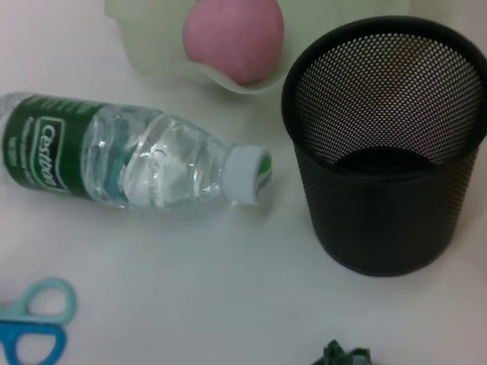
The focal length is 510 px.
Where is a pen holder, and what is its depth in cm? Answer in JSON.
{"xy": [388, 143], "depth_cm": 29.2}
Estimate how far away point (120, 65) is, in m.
0.39
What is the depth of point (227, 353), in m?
0.26
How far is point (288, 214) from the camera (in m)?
0.30
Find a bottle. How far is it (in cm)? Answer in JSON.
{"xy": [126, 164], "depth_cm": 27.4}
